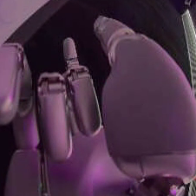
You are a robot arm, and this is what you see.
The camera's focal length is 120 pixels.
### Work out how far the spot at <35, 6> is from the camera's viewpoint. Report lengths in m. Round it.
0.17 meters

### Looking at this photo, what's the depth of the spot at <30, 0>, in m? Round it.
0.15 meters

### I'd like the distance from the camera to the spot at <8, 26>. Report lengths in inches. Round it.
5 inches

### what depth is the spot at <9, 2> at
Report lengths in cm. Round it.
11 centimeters

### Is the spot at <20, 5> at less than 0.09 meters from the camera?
no

